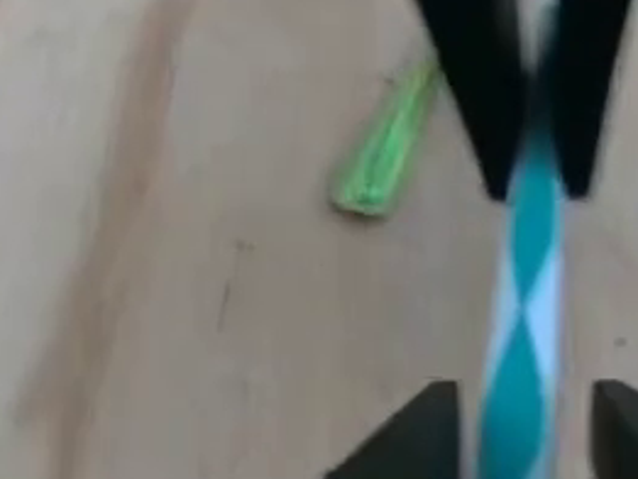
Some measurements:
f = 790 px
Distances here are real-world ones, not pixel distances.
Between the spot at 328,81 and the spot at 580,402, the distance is 9.4 cm.
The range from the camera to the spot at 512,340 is 10.2 cm.
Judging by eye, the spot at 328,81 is 18.8 cm from the camera.
